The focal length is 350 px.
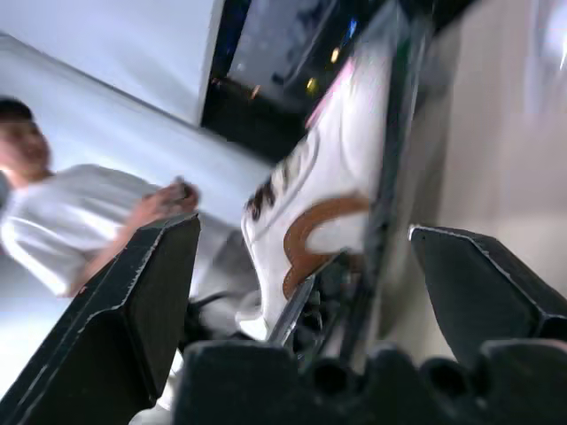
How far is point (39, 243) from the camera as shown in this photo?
1088 millimetres

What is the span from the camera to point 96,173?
1.238 metres

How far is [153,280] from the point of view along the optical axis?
6.7 centimetres

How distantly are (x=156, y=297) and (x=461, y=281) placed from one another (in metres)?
0.067

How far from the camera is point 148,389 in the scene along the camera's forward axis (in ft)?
0.223

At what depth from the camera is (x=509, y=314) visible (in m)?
0.066

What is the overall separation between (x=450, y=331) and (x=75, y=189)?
1.304 m

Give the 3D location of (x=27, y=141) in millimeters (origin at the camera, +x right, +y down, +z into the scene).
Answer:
(-861, -240, 1191)

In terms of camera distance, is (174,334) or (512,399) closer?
(512,399)

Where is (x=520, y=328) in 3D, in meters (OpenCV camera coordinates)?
(0.044, 0.022, 0.063)

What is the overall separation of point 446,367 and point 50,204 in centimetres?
132.1

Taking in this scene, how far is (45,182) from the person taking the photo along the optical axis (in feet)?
3.859

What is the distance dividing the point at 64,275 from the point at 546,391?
4.103ft

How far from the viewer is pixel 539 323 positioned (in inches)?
2.38

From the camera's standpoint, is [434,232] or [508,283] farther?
[434,232]

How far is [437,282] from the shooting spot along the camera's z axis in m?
0.092

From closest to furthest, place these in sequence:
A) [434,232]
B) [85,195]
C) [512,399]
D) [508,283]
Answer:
[512,399] < [508,283] < [434,232] < [85,195]

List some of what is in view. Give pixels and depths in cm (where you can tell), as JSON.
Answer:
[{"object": "white shirt", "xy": [53, 221], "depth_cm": 111.4}, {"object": "shoe", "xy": [311, 212]}]
